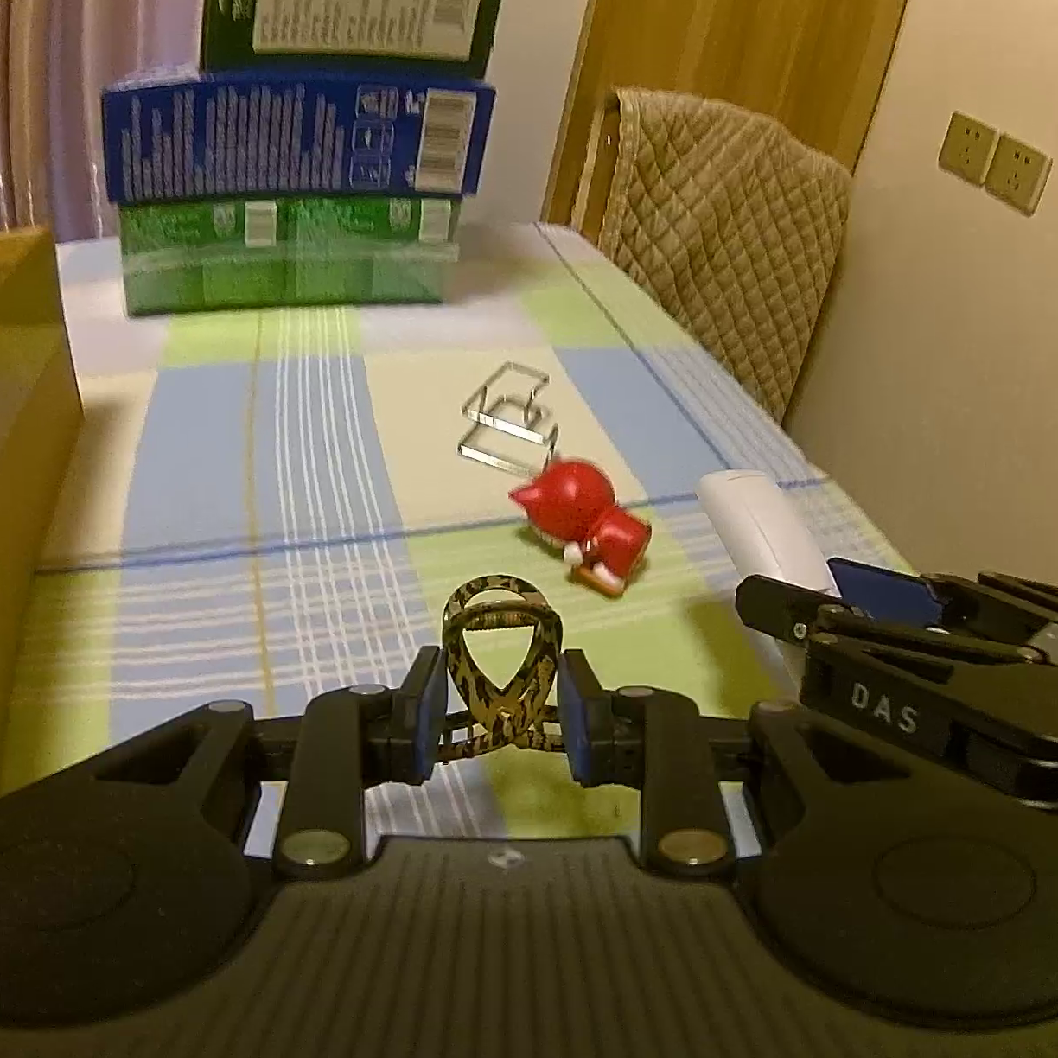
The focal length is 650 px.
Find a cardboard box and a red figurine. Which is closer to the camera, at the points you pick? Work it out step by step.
Cardboard box: pixel (181, 134), depth ≈ 35.0 cm
Red figurine: pixel (570, 500), depth ≈ 31.1 cm
Comparison: 31.1 < 35.0
Answer: red figurine
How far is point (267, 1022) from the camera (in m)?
0.036
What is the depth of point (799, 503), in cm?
40.7
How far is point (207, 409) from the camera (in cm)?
37.1
